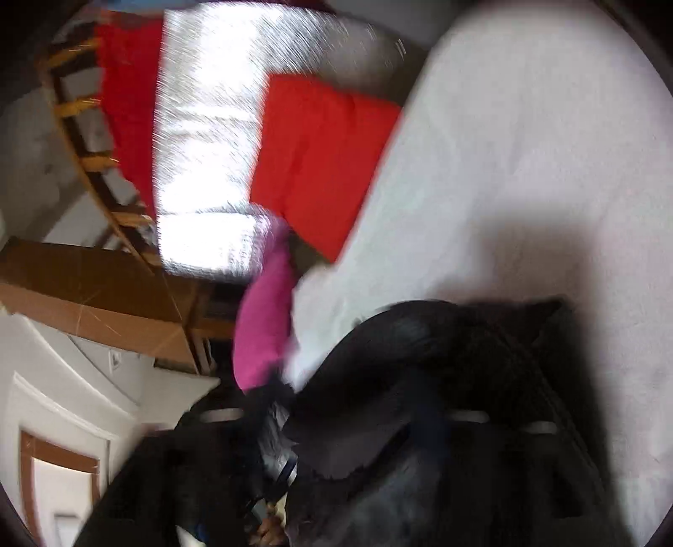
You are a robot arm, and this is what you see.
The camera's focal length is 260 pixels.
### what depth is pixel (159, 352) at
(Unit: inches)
Relative to the camera, pixel (159, 352) sits at a depth of 40.5 inches.

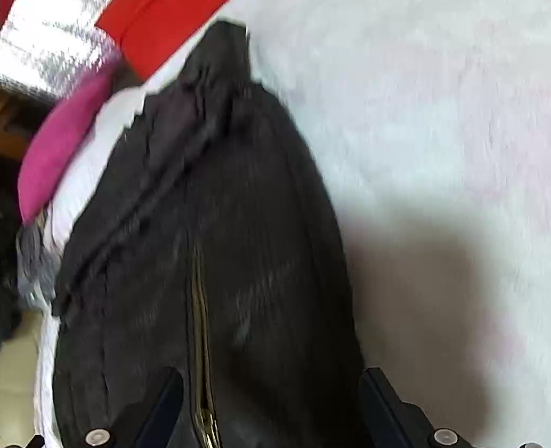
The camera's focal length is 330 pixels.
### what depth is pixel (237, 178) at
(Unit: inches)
Relative to the camera, pixel (237, 178) sits at a depth of 8.3 inches.

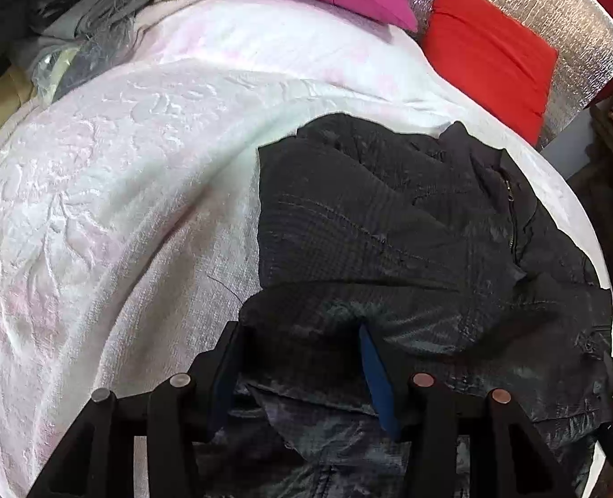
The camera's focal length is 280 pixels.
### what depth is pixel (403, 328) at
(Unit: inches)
Relative to the camera, pixel (403, 328) sits at a depth of 4.9 inches.

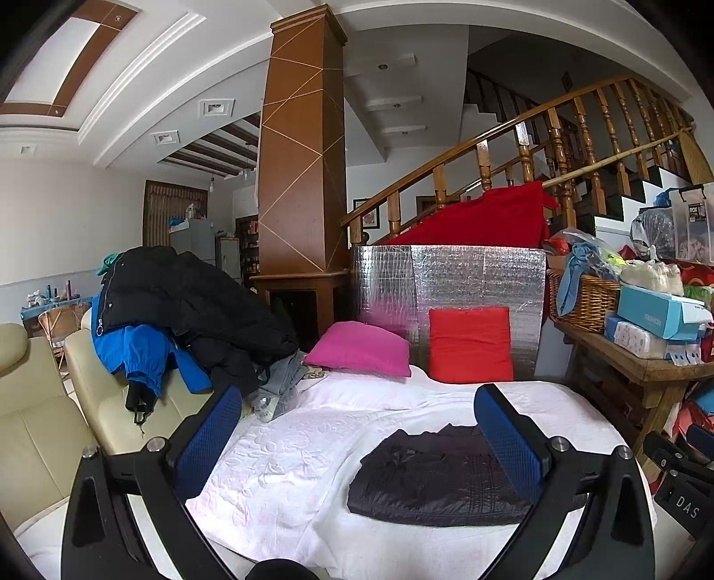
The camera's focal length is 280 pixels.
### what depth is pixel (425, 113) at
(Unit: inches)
Relative to the camera, pixel (425, 113) sits at a depth of 120.4 inches.

